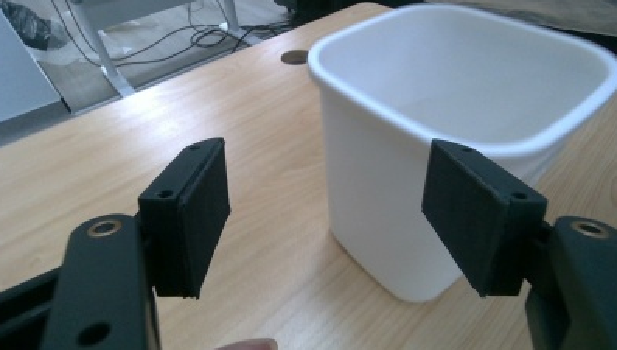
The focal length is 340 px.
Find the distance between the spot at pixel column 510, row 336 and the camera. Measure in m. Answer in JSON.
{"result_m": 0.222}
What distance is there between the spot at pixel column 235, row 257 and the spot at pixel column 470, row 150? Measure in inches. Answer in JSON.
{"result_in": 8.5}
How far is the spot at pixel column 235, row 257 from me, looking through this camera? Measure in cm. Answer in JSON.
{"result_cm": 27.4}
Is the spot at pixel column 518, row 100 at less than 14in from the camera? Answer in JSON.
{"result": true}
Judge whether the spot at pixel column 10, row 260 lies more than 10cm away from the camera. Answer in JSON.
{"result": true}
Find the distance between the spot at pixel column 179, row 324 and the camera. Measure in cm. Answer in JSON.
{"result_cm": 23.8}
